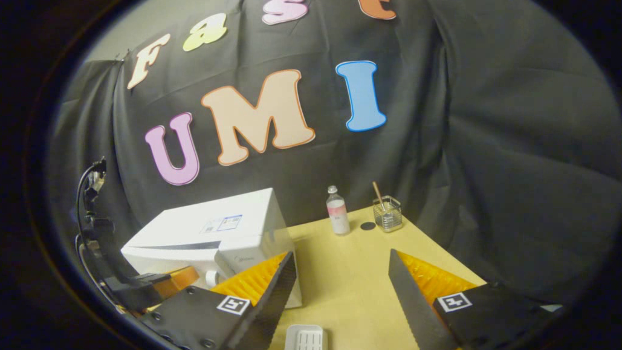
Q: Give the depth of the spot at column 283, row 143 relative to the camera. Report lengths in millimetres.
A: Its depth is about 671mm.
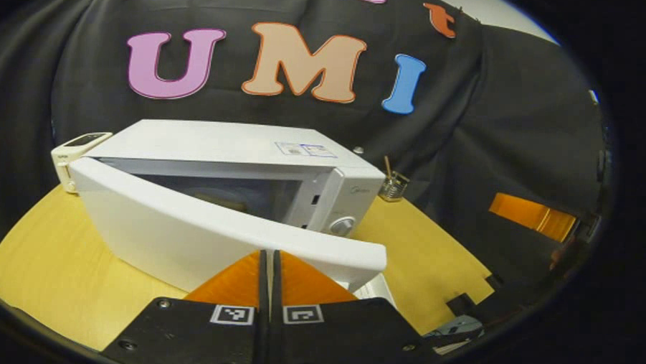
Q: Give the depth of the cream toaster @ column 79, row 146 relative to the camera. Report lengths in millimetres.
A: Its depth is about 309mm.
